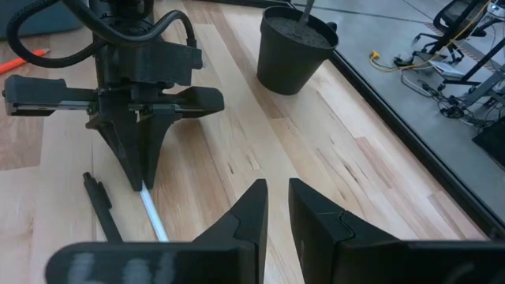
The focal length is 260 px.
[request] move needed by the fingertips to reach the orange pencil, gripper frame
In mm, please. Leave out the unit. Use signs: + is right and up and forward.
[reply] [-299, 38, 225]
